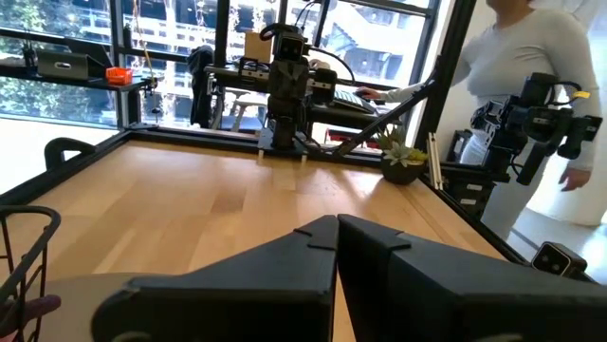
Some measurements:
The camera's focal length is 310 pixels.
Question: Depth ordering question: the spot at (408, 16) in front of the spot at (238, 196) relative to the camera?
Answer: no

Question: I'm wondering how far the spot at (408, 16) is from the spot at (173, 59).
Answer: approximately 6.3 ft

Question: Quick one: depth of the spot at (187, 14)?
Answer: approximately 7.7 ft

